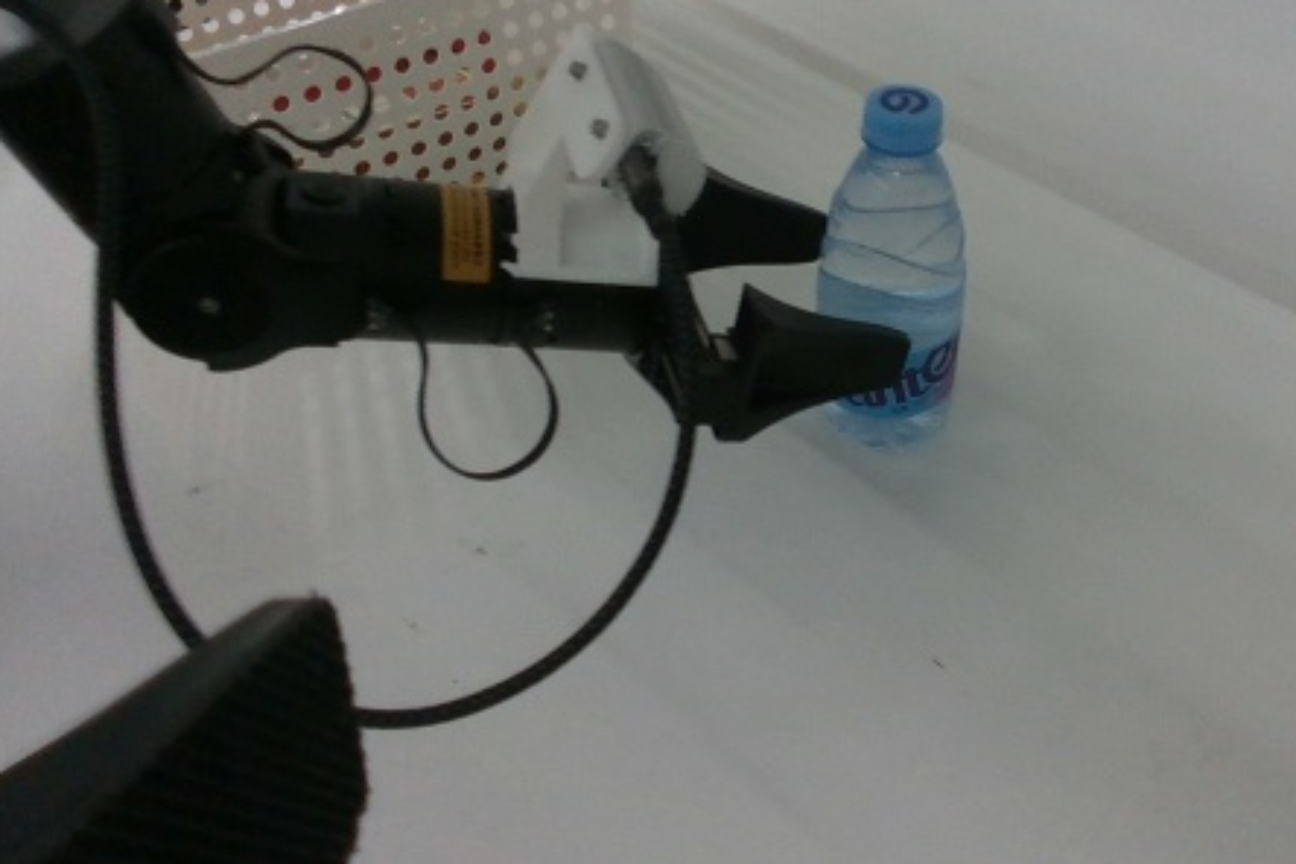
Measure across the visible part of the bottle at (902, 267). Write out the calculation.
True span ≈ 6.0 cm
Edges: (821, 267), (964, 267)
Span in the image = 964 - 821 = 143 px
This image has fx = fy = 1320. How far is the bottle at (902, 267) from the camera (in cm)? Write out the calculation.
Distance from the camera = focal length × true span / span in the image = 1320 × 6.0 / 143 = 55.4 cm
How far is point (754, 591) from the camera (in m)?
0.543
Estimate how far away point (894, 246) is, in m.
0.534
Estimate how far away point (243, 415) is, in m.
0.611
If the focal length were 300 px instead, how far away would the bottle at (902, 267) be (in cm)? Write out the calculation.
Distance from the camera = focal length × true span / span in the image = 300 × 6.0 / 143 = 12.6 cm
